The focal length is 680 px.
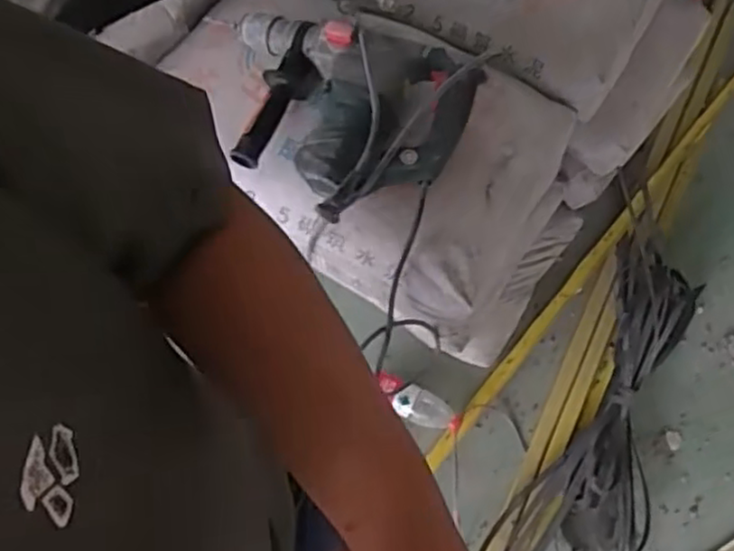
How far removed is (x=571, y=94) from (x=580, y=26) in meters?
0.11

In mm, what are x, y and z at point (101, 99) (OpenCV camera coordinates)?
(-111, -77, 314)

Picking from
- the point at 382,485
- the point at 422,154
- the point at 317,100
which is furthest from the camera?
the point at 317,100

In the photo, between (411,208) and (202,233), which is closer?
(202,233)

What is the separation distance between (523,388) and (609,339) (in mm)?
202

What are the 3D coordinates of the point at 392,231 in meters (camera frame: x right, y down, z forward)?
(0.039, -0.061, 0.935)

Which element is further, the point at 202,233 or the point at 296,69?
the point at 296,69

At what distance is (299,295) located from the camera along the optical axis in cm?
39.0

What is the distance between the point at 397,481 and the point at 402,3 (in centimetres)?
92.7

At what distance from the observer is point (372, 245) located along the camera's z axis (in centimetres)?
95.6

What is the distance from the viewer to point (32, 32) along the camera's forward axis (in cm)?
28.5

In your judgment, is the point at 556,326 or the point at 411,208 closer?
the point at 411,208

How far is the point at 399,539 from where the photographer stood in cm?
32.8

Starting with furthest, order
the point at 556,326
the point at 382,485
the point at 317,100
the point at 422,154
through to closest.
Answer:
1. the point at 556,326
2. the point at 317,100
3. the point at 422,154
4. the point at 382,485

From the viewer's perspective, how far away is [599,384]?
1.33m

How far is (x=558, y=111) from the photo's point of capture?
39.80 inches

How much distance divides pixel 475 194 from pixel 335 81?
0.24m

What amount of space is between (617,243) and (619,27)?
57.6 cm

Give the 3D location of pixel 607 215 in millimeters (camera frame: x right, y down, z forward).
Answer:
(514, -128, 1393)

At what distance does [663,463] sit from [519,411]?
296mm

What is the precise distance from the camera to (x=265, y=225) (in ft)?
1.30

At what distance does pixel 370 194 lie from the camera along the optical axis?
0.90 m

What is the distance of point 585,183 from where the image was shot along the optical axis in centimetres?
124.2
